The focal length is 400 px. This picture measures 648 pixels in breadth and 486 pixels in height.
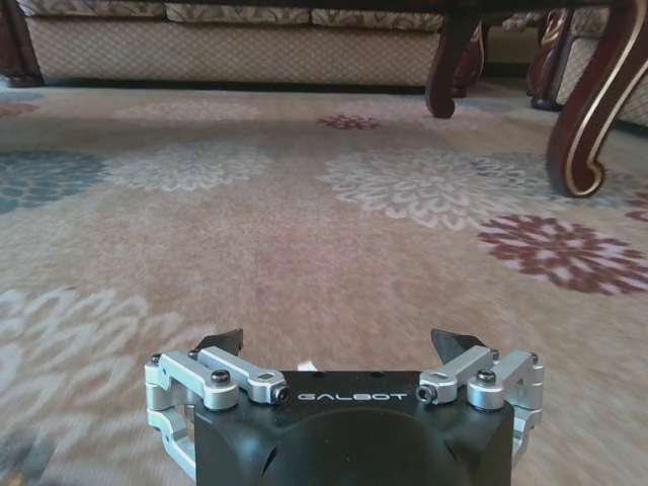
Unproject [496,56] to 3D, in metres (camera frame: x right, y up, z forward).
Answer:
(1.025, 1.095, 2.271)

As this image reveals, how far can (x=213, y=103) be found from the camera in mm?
1428

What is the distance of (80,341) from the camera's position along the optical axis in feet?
1.154

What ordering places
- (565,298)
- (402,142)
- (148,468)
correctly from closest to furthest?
(148,468)
(565,298)
(402,142)

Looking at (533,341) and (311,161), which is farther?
(311,161)

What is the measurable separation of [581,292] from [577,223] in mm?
209

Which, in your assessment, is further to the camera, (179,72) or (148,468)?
(179,72)

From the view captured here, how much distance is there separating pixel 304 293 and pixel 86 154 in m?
0.683

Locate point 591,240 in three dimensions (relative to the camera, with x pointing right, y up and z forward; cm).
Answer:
(38.7, 0.7, 55.7)

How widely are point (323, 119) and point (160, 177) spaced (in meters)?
0.642

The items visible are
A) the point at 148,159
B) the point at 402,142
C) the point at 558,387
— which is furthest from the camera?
the point at 402,142

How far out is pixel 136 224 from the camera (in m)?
0.558

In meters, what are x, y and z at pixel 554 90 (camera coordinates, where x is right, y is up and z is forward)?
(0.870, 0.574, 1.453)

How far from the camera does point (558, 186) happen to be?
70.8cm

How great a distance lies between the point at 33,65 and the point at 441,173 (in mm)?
1697

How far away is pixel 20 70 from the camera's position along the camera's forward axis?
1.572 meters

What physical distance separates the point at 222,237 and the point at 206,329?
185 mm

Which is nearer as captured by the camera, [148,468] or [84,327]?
[148,468]

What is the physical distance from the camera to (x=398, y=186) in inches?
28.39

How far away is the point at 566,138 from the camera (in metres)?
0.665

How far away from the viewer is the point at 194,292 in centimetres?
42.3

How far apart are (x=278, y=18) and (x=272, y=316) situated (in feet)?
4.891

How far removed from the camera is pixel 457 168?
83.1cm
